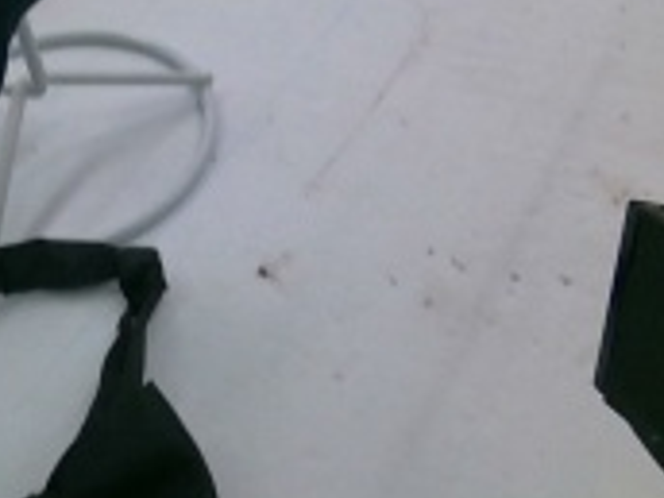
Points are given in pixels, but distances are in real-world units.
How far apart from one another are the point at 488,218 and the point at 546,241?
0.019 meters

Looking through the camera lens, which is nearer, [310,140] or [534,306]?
[534,306]

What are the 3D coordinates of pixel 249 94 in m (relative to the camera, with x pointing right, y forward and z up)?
(-0.033, 0.331, 0.061)

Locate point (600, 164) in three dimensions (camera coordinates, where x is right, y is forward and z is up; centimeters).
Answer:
(8.6, 30.2, 2.9)

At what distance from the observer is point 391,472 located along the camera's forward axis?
22.7 centimetres

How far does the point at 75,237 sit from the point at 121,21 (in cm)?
13.5

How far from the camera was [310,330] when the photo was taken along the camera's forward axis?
25.6 cm

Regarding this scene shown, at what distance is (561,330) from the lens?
10.14 inches

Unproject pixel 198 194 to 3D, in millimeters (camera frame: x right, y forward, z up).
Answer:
(-47, 293, 19)

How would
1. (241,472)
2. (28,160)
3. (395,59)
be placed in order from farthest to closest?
1. (395,59)
2. (28,160)
3. (241,472)

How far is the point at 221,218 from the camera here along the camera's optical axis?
0.938 ft

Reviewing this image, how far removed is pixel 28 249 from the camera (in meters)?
0.261

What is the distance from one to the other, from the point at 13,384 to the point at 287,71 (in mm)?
169

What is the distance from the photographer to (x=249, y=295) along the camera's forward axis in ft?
0.867

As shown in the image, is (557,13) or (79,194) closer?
(79,194)

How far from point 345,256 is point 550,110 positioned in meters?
0.101

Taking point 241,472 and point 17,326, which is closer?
point 241,472

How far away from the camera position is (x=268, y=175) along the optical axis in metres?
0.299

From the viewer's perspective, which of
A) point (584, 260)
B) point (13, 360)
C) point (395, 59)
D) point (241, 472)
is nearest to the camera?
point (241, 472)

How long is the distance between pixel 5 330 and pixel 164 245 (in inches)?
2.33

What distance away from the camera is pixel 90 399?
0.238 meters

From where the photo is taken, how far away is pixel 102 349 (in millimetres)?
250

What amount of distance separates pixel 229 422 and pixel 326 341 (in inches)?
1.51
